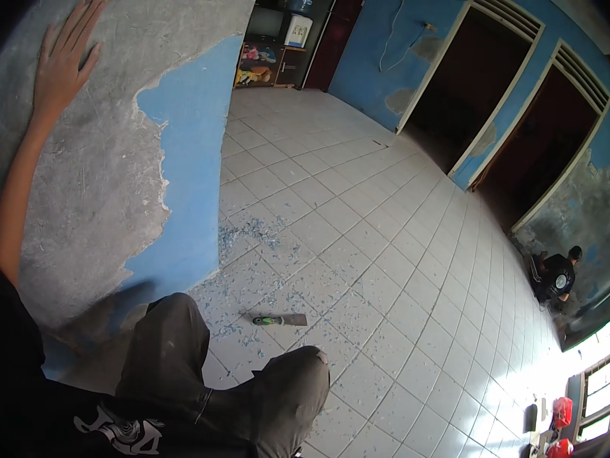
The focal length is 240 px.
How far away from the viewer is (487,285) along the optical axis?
4.401 feet

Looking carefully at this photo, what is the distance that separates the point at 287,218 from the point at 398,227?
2.243 feet

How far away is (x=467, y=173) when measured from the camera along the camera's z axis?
7.344ft

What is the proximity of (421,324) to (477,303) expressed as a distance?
2.042 ft

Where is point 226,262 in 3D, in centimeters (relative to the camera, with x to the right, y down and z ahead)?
(-32.4, 13.5, 92.8)

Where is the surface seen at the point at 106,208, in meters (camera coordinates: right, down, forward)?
(-0.393, -0.042, 0.340)

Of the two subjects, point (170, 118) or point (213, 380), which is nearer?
point (170, 118)

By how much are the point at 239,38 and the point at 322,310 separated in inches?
35.44

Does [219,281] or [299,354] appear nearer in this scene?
[299,354]

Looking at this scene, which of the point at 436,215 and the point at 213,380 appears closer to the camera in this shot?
the point at 213,380

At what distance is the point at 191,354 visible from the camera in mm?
426

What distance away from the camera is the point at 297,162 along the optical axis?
146.4 centimetres

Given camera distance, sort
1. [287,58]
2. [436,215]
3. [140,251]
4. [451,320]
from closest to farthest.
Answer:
1. [140,251]
2. [451,320]
3. [436,215]
4. [287,58]

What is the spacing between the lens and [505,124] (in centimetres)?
165.3

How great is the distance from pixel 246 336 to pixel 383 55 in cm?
297.7

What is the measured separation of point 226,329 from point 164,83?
2.468 feet

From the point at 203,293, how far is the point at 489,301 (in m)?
1.76

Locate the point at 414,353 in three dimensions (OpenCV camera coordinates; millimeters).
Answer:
(477, 549, 853)

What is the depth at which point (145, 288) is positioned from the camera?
601 mm

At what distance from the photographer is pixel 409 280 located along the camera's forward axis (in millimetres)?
1124

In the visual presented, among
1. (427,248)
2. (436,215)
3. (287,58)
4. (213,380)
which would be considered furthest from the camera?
(287,58)

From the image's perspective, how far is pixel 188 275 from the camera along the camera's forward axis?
759 millimetres

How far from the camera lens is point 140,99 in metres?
0.26
